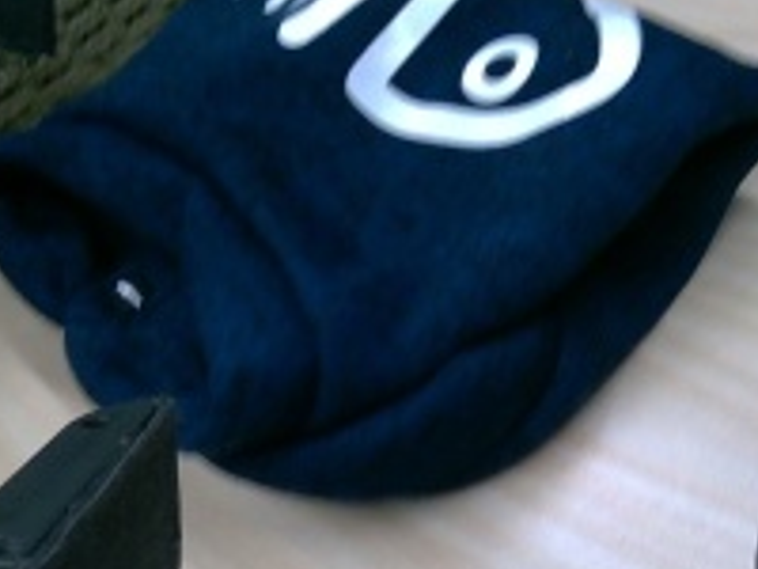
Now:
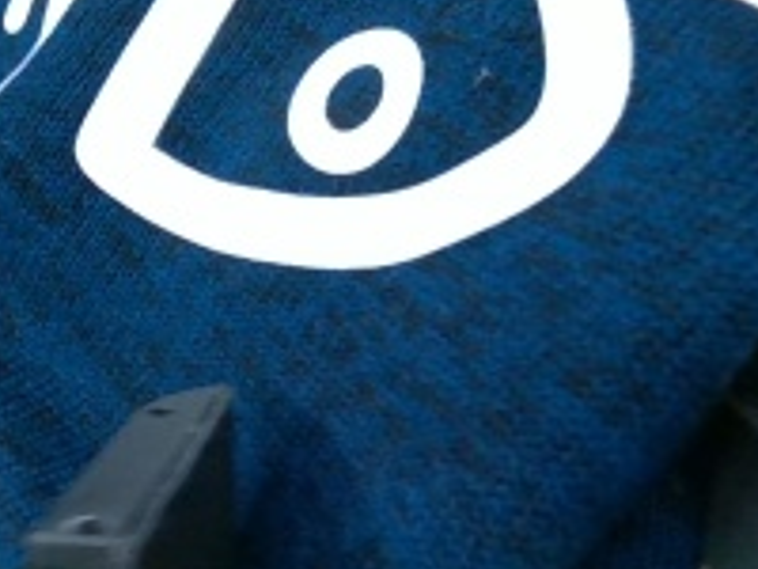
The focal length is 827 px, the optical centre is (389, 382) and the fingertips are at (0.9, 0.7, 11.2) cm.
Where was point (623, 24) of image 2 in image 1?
[638, 37]
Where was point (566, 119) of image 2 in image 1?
[610, 73]
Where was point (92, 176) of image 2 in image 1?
[351, 95]
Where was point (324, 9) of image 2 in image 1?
[488, 24]
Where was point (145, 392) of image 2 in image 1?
[365, 208]
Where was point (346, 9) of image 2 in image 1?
[500, 24]
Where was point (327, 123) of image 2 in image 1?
[485, 75]
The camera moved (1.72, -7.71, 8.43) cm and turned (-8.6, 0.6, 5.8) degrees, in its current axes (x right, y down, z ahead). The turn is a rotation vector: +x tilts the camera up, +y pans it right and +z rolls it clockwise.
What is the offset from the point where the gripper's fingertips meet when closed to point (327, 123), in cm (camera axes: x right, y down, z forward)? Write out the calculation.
Match in image 1: (485, 75)
Lens distortion: small
Without the rotation = (485, 75) rotated by (8.6, -0.6, -5.8) degrees = (443, -84)
Shift in y = -84 - 123 = -207 px
Pixels from centre = -84 - 382 = -466 px
Depth = (focal length * move down - pixels from centre * move ahead) / shift = (827 * (-7.71) - (-466) * 8.43) / (-207) = (-6376.17 - (-3928.38)) / (-207) = -2447.79 / (-207) = 11.8 cm
Right of the camera = (x - centre x) * depth / focal length = (327 - 389) * 11.8 / 827 = -0.9 cm
Down from the camera = (y - centre y) * depth / focal length = (123 - 382) * 11.8 / 827 = -3.7 cm
From the fingertips = (right, down, depth) - fingertips = (-0.9, -3.7, 11.8) - (0.9, 0.7, 11.2) = (-1.8, -4.4, 0.6) cm
If I closed now, would that point be between the fingertips? no
